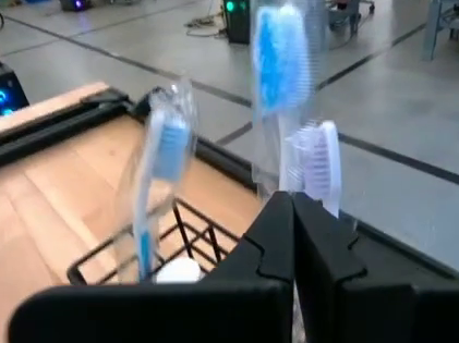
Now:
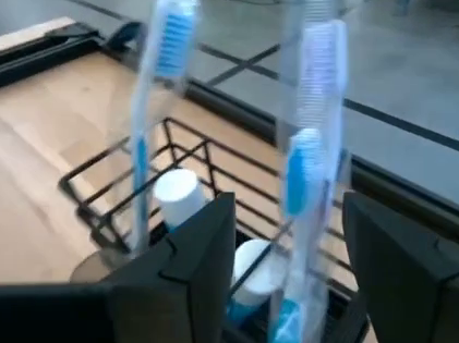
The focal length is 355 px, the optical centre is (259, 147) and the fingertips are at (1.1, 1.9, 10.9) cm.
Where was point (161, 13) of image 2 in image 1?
[158, 124]
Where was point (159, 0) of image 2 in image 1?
[156, 112]
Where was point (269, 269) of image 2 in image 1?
out of view
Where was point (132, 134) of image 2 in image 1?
[134, 227]
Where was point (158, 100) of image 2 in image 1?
[157, 197]
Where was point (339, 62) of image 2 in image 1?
[332, 163]
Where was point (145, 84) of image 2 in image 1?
[144, 184]
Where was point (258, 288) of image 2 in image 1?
out of view
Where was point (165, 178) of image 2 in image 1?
[170, 266]
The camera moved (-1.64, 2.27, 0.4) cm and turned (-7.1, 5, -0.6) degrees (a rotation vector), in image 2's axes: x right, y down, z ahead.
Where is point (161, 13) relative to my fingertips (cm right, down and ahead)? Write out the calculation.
In image 1: (158, 124)
Lens distortion: small
Without the rotation = (158, 124) rotated by (7.1, -5, 0.6) degrees = (122, 77)
Disparity in y = 77 - 13 = 64 px
Pixels from centre = 77 - 147 = -70 px
Depth = (focal length * move down - pixels from centre * move ahead) / disparity = (355 * 2.27 - (-70) * 0.4) / 64 = (805.85 - (-28)) / 64 = 833.85 / 64 = 13.0 cm
Right of the camera = (x - centre x) * depth / focal length = (161 - 259) * 13.0 / 355 = -3.6 cm
Down from the camera = (y - centre y) * depth / focal length = (13 - 147) * 13.0 / 355 = -4.9 cm
From the fingertips = (right, down, depth) - fingertips = (-3.6, -4.9, 13.0) - (1.1, 1.9, 10.9) = (-4.7, -6.8, 2.1) cm
Is that point where the fingertips would close? no
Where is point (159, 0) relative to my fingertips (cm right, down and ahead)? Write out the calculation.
In image 1: (156, 112)
Lens distortion: small
Without the rotation = (156, 112) rotated by (7.1, -5, 0.6) degrees = (119, 64)
Disparity in y = 64 - 0 = 64 px
Pixels from centre = 64 - 147 = -83 px
Depth = (focal length * move down - pixels from centre * move ahead) / disparity = (355 * 2.27 - (-83) * 0.4) / 64 = (805.85 - (-33.2)) / 64 = 839.05 / 64 = 13.1 cm
Right of the camera = (x - centre x) * depth / focal length = (159 - 259) * 13.1 / 355 = -3.7 cm
Down from the camera = (y - centre y) * depth / focal length = (0 - 147) * 13.1 / 355 = -5.4 cm
From the fingertips = (right, down, depth) - fingertips = (-3.7, -5.4, 13.1) - (1.1, 1.9, 10.9) = (-4.8, -7.3, 2.2) cm
Is that point where the fingertips would close? no
